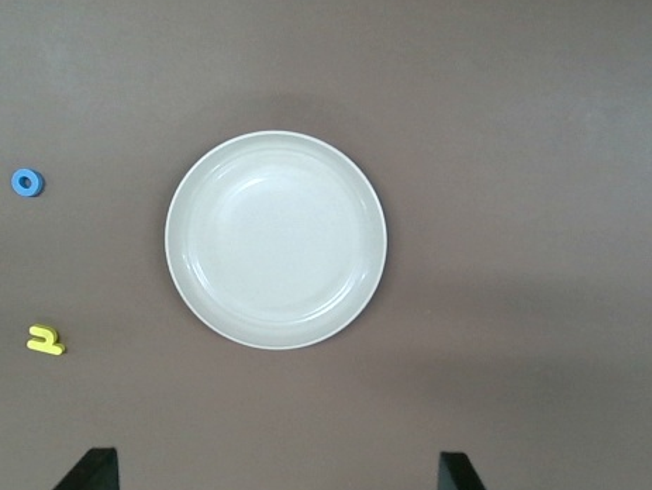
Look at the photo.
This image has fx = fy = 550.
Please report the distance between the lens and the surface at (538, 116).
19.6 inches

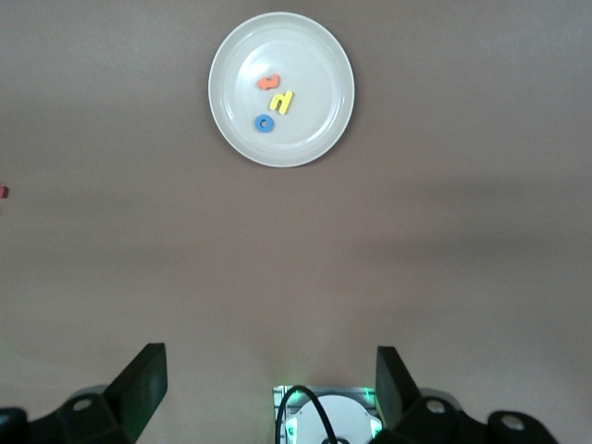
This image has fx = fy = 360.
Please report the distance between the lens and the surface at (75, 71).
20.1 inches

